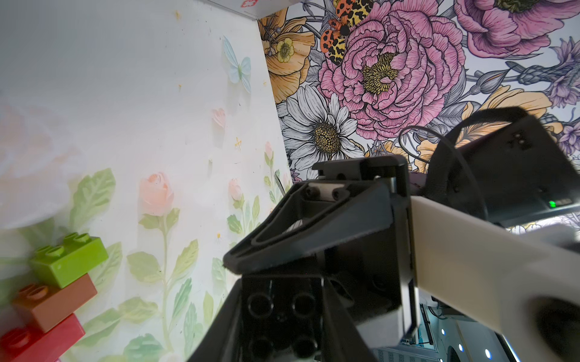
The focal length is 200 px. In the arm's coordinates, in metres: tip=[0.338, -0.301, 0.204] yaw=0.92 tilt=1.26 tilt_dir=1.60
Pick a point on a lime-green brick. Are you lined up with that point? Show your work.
Lime-green brick: at (61, 263)
Going straight down, the gripper lands at: (86, 260)
Error right in the picture ≈ -0.014 m
Error up in the picture ≈ 0.000 m
Picture right, in the arm's axes = (cos(yaw), sin(yaw)) = (cos(0.92), sin(0.92)) = (0.606, 0.796)
Picture up, in the arm's axes = (-sin(yaw), cos(yaw)) = (-0.796, 0.606)
Move = error right · picture right + error up · picture up = -0.014 · (0.606, 0.796) + 0.000 · (-0.796, 0.606) = (-0.008, -0.011) m
Goal = tip + move = (0.338, -0.301) + (-0.008, -0.011) = (0.330, -0.312) m
Length of the move = √((-0.008)² + (-0.011)²) = 0.014 m
Lined up (within 0.02 m)? 0.014 < 0.02, so yes
